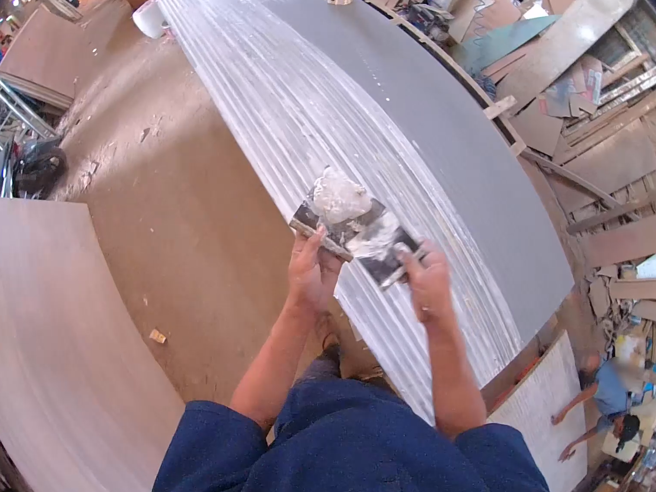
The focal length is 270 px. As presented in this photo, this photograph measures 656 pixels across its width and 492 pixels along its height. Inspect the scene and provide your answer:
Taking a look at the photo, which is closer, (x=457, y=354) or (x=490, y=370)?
(x=457, y=354)

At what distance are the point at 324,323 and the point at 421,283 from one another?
3.420 feet

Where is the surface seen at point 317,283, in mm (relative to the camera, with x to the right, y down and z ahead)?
(-15, 52, 366)

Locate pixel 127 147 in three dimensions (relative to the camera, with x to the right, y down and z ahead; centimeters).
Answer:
(-148.8, -74.5, 145.9)

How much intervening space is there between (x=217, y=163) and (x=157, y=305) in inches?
36.51

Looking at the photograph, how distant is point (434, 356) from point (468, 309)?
34.5 cm

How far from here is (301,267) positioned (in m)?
0.358

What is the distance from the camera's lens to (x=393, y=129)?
67.7 cm

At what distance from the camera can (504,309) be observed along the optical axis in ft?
2.057

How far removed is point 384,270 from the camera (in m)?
0.379

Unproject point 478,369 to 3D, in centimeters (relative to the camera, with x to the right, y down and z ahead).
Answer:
(42.3, 34.6, 60.3)

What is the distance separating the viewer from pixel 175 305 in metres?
1.323

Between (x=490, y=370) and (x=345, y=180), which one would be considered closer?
(x=345, y=180)

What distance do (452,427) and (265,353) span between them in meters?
0.323

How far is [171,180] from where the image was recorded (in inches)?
55.22

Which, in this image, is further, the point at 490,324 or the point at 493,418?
the point at 493,418

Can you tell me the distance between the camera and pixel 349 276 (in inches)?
24.54

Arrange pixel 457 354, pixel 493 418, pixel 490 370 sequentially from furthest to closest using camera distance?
pixel 493 418
pixel 490 370
pixel 457 354

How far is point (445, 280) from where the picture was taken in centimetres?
34.9

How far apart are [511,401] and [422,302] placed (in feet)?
4.255

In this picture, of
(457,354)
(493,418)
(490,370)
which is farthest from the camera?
(493,418)

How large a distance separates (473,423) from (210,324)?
1376 mm

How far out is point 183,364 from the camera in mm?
1277
